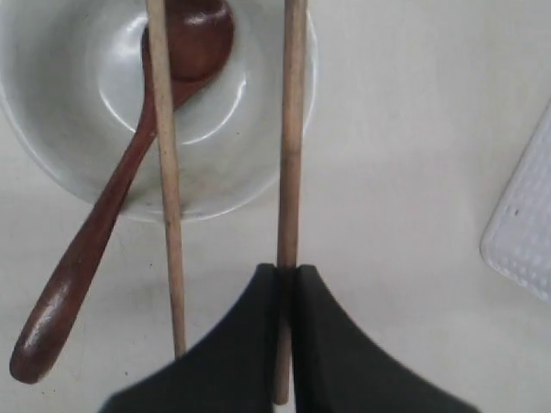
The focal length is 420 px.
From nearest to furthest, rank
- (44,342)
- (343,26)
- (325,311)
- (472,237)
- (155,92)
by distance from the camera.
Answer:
(325,311)
(44,342)
(155,92)
(343,26)
(472,237)

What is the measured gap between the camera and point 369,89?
0.24 meters

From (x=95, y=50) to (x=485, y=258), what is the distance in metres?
0.26

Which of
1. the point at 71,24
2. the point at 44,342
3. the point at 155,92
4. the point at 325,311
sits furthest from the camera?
the point at 71,24

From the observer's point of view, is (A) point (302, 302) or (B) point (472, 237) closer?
(A) point (302, 302)

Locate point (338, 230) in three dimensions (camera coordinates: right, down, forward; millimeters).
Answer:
(39, 24, 255)

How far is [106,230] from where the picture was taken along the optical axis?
6.35 inches

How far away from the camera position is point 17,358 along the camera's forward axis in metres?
0.14

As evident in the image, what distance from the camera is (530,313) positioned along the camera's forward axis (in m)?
0.29

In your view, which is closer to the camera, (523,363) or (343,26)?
(343,26)

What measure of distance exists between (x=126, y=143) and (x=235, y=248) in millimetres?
83

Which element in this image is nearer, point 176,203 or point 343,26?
point 176,203

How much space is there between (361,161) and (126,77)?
13.6 centimetres

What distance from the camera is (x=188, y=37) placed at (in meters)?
0.20

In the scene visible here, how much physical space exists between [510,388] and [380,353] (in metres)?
0.29

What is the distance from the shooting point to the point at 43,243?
0.734 ft

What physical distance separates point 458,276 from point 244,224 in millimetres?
145

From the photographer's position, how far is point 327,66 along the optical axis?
0.778 ft

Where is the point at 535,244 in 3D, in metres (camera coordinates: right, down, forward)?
(0.150, 0.032, 0.247)

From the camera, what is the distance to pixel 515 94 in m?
0.26

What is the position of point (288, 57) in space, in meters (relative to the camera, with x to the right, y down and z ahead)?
(0.004, -0.036, 0.115)

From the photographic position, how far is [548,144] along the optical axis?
0.27 meters

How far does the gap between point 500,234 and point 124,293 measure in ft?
0.74
